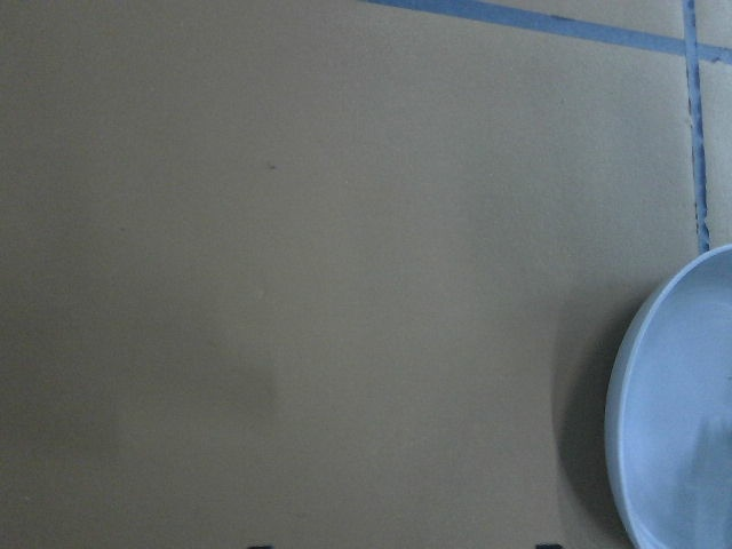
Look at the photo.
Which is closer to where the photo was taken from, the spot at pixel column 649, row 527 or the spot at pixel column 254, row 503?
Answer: spot at pixel column 254, row 503
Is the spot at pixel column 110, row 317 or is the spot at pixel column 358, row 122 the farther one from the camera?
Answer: spot at pixel column 358, row 122
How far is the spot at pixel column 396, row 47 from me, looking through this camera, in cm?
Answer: 25
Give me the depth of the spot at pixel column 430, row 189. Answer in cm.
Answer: 25
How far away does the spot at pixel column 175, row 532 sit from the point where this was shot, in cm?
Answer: 21
